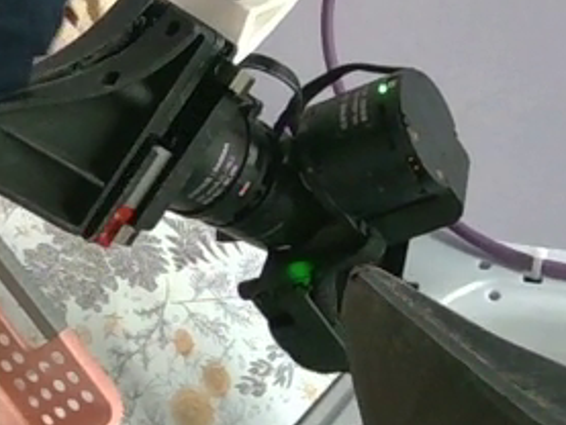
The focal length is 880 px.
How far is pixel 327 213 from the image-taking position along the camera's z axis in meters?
0.435

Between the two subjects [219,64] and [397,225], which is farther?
[397,225]

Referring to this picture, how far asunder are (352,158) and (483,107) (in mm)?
447

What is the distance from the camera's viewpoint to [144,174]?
35.6cm

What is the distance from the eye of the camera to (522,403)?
0.094 m

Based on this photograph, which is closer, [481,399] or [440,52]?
[481,399]

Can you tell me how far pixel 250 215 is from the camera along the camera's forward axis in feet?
1.365

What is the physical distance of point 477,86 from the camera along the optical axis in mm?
811

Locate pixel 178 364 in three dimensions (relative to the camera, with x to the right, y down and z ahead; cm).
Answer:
(-8.4, 11.9, 69.3)

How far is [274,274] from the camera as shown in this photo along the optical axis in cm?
44.9

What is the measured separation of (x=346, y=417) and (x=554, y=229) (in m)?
0.246

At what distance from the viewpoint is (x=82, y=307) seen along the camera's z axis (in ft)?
2.135

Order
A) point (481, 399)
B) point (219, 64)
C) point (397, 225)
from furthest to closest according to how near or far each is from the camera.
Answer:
point (397, 225), point (219, 64), point (481, 399)

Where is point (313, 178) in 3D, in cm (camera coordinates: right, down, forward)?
(1.2, -1.6, 40.9)

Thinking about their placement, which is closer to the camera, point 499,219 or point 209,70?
point 209,70

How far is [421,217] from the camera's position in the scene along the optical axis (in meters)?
0.416

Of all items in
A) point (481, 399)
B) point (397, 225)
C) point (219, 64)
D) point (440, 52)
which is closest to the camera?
point (481, 399)

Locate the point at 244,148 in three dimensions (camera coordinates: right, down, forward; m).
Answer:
(-0.019, -0.029, 0.394)

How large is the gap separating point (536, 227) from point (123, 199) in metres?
0.560

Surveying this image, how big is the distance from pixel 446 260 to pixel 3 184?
0.739 feet

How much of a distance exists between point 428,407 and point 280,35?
784 mm

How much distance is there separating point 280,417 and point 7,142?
0.471 metres

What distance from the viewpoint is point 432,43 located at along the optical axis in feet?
2.666
